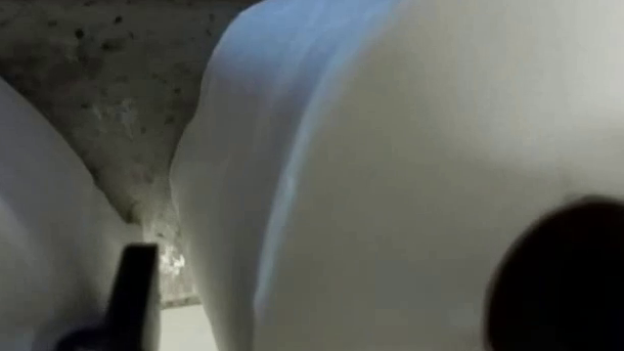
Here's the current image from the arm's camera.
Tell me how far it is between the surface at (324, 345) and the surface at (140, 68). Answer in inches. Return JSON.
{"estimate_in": 4.9}
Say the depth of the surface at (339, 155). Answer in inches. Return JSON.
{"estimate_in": 5.0}
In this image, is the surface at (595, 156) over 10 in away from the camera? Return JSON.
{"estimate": false}
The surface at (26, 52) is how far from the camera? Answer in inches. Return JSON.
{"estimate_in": 8.5}
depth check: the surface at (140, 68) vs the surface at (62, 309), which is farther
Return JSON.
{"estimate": "surface at (140, 68)"}
